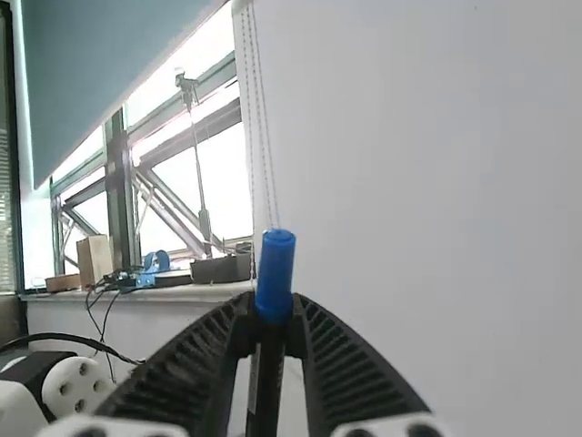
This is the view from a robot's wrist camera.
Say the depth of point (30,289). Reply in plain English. Point (30,289) has a depth from the camera of 2.030 m.
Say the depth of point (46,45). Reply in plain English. Point (46,45) has a depth from the camera of 1.587 m.
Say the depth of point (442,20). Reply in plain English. Point (442,20) has a depth from the camera of 0.480 m.
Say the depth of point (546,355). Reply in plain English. Point (546,355) has a depth from the camera of 0.399 m.
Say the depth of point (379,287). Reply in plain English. Point (379,287) has a depth from the camera of 0.532 m.
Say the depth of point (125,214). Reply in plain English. Point (125,214) has a depth from the camera of 1.493 m.
